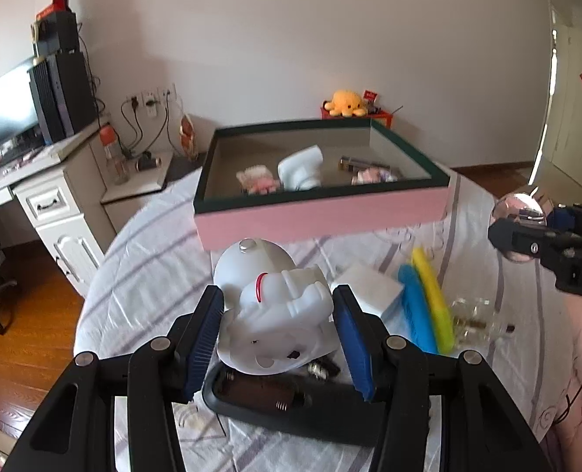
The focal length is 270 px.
Is point [153, 136] nearer to the camera than the white astronaut figurine at [273, 306], or the other way round?
Options: point [153, 136] | the white astronaut figurine at [273, 306]
Answer: the white astronaut figurine at [273, 306]
Is the white charger at [369, 292] nearer to the camera than the black battery case at [294, 410], or the other way round?
Options: the black battery case | the white charger
Answer: the black battery case
Is point [482, 139] nearer to the camera than the round table at [150, 249], or the other way round?
Options: point [482, 139] | the round table at [150, 249]
Answer: the round table at [150, 249]
Is point [425, 326] nearer to the camera than point [250, 439], or the other way round?
Options: point [250, 439] | point [425, 326]
Answer: point [250, 439]
Is point [92, 342] nearer to the camera than point [492, 118], or the other way round?
Options: point [492, 118] | point [92, 342]
Answer: point [92, 342]
Could you estimate how far point [151, 62] is from the camera?
Options: 37.1 inches | 21.8 inches | 7.5 inches | 12.8 inches
Answer: 37.1 inches
How far apart, point to point, are the round table at [150, 249] and the white astronaut figurine at [273, 306]?
Options: 41.9 inches | 9.0 inches | 19.4 inches
Answer: 9.0 inches
Straight-line distance, the white charger at [369, 292] to the black battery case at [294, 410]?
Options: 4.1 inches | 2.7 inches
Answer: 4.1 inches
